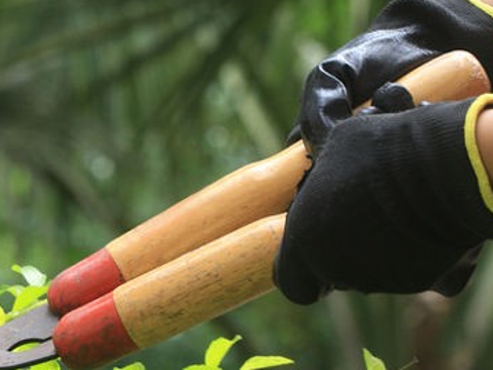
So how long's the wooden handle near <235, 200>? In m, please.
around 0.275 m

Find the distance between the glove cuff near <482, 170> and the camera. In m, please.
around 1.035 m

